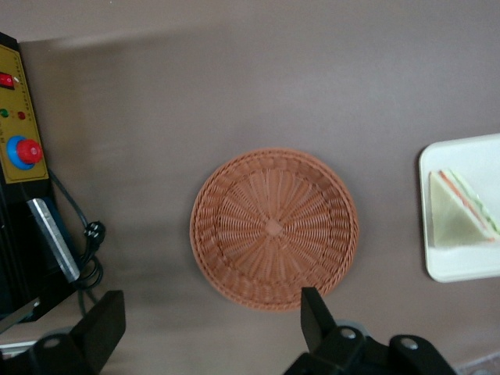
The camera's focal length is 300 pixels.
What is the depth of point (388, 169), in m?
0.562
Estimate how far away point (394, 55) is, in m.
0.534
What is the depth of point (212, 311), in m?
0.612
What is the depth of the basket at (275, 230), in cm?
52.6
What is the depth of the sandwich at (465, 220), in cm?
57.8
